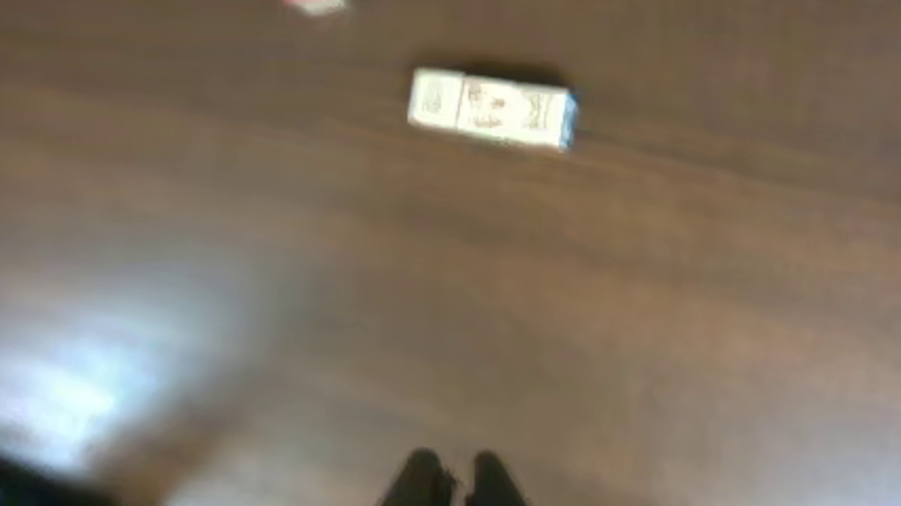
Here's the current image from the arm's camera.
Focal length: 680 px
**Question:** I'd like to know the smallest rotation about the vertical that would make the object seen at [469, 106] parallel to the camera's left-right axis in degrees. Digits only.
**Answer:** 13

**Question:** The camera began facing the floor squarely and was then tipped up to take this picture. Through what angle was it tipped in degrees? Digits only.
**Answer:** 19

